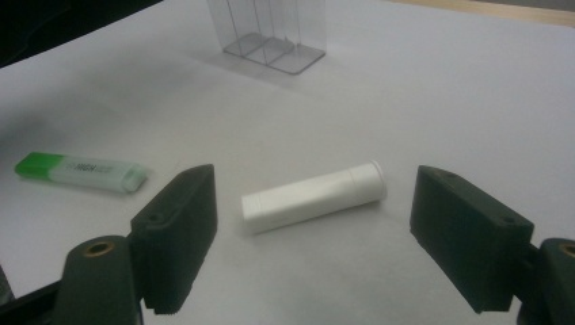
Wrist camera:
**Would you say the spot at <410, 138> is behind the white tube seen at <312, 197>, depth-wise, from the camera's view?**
yep

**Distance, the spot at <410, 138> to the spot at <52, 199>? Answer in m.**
I get 0.290 meters.

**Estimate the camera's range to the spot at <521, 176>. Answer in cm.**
The camera is 19.6 centimeters from the spot at <521, 176>.

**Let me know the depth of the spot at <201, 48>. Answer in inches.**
15.3 inches or so.

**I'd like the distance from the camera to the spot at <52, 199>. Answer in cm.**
The depth is 23.5 centimeters.

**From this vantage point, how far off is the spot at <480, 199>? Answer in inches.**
I'd estimate 2.9 inches.

